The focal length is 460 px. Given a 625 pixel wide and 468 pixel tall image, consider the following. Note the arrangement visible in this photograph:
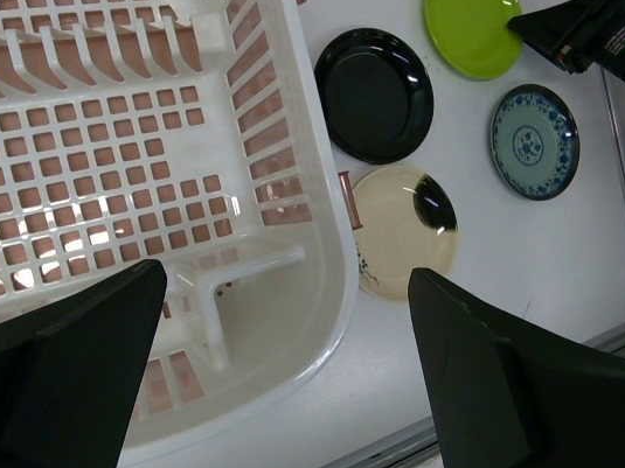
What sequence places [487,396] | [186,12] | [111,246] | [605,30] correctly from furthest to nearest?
[605,30] → [186,12] → [111,246] → [487,396]

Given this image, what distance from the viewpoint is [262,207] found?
0.419 metres

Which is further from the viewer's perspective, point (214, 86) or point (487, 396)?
point (214, 86)

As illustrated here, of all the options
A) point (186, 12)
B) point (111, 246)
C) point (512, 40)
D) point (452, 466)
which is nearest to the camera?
point (452, 466)

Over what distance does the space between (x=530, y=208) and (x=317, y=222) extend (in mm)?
388

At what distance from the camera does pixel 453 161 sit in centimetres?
55.6

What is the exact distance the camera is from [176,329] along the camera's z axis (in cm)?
41.8

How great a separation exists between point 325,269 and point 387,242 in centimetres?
19.5

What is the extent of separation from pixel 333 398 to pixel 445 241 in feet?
0.716

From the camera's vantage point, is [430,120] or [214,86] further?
[430,120]

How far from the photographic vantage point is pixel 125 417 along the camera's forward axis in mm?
121

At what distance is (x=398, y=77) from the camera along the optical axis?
0.518 m

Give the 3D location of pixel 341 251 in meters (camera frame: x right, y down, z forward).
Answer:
(0.020, 0.012, 0.317)

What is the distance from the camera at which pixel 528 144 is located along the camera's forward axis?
0.599 meters

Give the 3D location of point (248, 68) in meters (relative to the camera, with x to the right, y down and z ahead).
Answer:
(-0.055, -0.141, 0.385)

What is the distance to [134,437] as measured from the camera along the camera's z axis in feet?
0.898

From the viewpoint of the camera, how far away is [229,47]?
397 millimetres

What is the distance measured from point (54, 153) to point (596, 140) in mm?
684

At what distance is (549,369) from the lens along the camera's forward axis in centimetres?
6.6

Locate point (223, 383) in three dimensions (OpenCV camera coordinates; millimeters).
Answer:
(-61, 103, 318)

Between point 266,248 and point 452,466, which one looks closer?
point 452,466

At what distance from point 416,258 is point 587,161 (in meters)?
0.319
